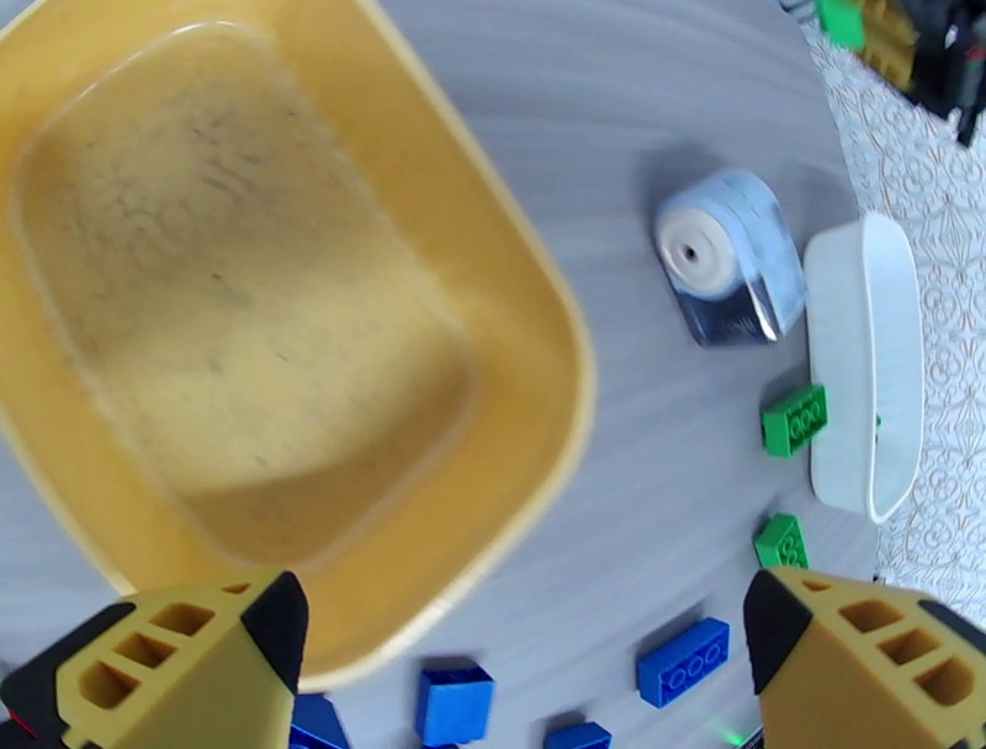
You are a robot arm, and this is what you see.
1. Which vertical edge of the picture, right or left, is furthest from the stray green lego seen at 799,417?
left
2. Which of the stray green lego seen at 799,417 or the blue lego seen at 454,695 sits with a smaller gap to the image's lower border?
the blue lego
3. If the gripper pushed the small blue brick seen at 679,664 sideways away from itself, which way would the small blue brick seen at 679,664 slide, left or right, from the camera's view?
right
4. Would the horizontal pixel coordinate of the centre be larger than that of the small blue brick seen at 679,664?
no
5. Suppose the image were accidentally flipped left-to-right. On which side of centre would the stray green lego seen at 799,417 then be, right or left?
left
